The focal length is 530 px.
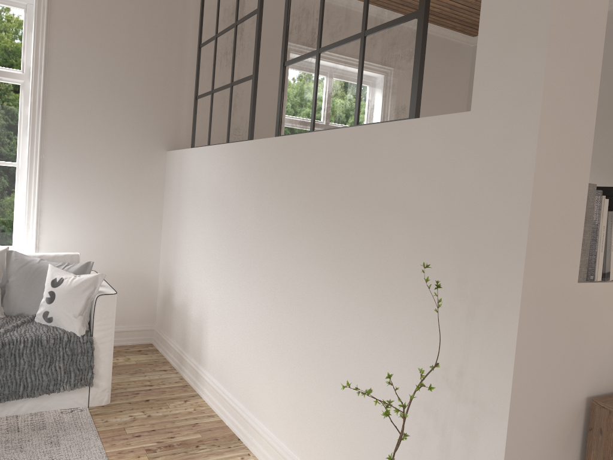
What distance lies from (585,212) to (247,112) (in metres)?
2.15

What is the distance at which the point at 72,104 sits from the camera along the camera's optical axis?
3811 millimetres

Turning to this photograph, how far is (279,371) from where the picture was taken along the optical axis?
2.43 m

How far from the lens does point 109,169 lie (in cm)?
398

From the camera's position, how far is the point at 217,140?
3.57 metres

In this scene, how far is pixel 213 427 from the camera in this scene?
111 inches

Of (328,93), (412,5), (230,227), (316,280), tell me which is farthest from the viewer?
(230,227)

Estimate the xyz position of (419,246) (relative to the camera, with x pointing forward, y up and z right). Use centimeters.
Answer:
(166, -5, 35)

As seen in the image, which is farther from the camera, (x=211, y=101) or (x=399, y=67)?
(x=211, y=101)

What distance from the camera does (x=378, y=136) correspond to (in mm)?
1865

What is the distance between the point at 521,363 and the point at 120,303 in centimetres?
340

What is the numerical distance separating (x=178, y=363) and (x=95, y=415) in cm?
85

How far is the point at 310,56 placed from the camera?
2526mm

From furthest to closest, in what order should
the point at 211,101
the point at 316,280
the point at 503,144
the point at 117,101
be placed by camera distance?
the point at 117,101 → the point at 211,101 → the point at 316,280 → the point at 503,144

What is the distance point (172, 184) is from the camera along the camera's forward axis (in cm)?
403

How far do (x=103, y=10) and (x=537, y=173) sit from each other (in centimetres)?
357

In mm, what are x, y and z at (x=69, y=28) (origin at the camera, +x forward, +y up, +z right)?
(3757, 1425, -1680)

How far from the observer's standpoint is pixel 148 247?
418 centimetres

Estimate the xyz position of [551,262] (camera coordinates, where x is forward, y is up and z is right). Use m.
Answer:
(1.38, -0.08, 0.64)

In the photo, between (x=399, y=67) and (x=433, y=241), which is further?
(x=399, y=67)

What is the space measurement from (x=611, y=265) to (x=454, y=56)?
4.55 m

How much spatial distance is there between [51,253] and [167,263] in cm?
88
